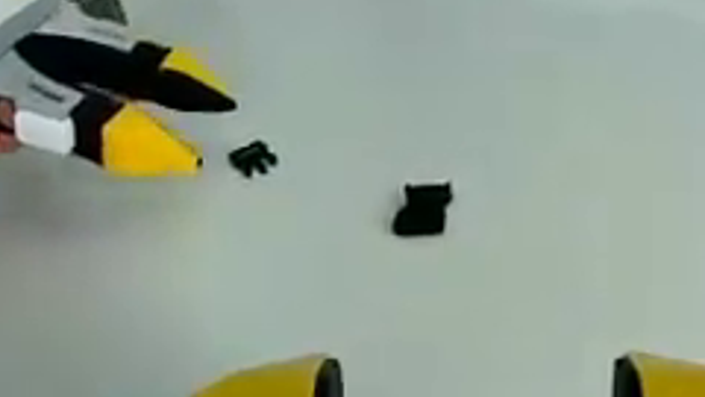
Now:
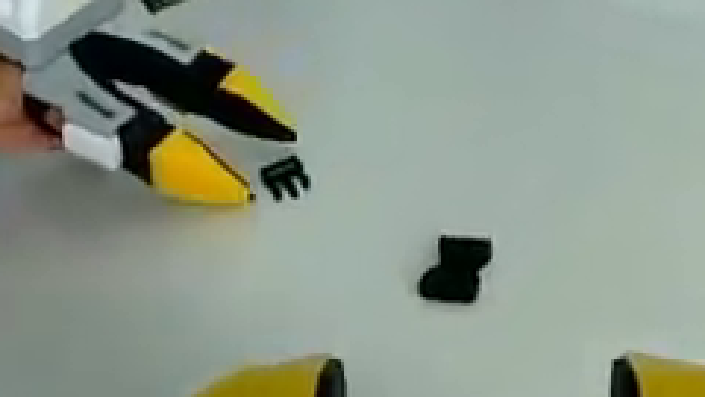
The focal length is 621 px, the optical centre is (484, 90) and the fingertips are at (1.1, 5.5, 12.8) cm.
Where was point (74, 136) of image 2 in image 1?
[27, 124]
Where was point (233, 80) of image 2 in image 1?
[173, 61]
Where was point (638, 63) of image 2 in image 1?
[566, 44]
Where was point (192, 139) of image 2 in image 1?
[142, 114]
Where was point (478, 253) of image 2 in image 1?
[442, 194]
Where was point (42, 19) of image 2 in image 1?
out of view
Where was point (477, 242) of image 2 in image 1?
[440, 187]
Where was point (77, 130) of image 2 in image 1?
[31, 117]
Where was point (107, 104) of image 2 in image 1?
[57, 91]
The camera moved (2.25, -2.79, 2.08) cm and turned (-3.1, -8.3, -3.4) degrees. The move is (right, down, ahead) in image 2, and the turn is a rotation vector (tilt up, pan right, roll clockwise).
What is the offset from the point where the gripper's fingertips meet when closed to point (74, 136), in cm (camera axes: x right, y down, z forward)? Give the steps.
Same point in image 1: (27, 124)
Lens distortion: too large to triangulate
Depth by eye ~ 25.6 cm
Right of the camera ~ -20.1 cm
Down from the camera ~ 2.3 cm
From the fingertips = (right, down, depth) - fingertips = (-20.1, 2.3, 25.6) - (1.1, 5.5, 12.8) = (-21.2, -3.2, 12.8) cm
Between the fingers? no
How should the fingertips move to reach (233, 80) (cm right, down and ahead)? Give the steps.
Same point in image 1: (173, 61)
Lens distortion: too large to triangulate
Depth by eye ~ 30.5 cm
Right of the camera ~ -13.1 cm
Down from the camera ~ -0.5 cm
From the fingertips = (right, down, depth) - fingertips = (-13.1, -0.5, 30.5) - (1.1, 5.5, 12.8) = (-14.2, -6.0, 17.7) cm
Between the fingers? no
